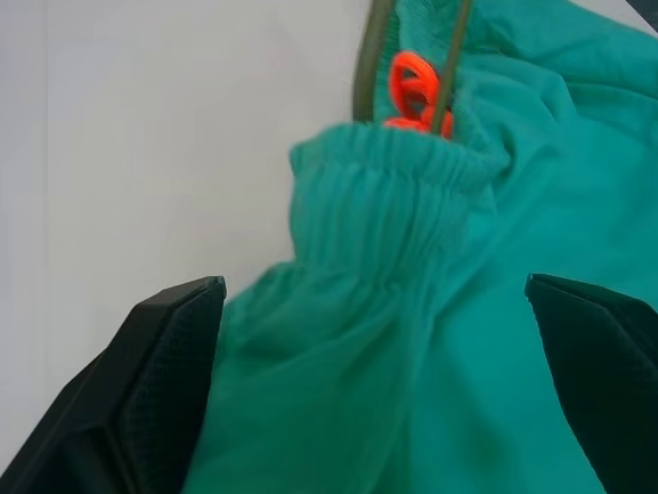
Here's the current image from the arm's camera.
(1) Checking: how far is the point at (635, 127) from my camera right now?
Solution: Approximately 185 mm.
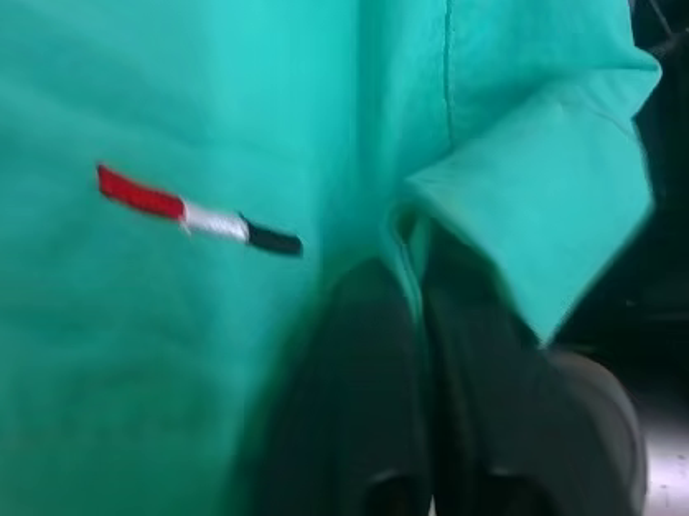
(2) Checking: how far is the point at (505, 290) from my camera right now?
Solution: Approximately 87 mm.
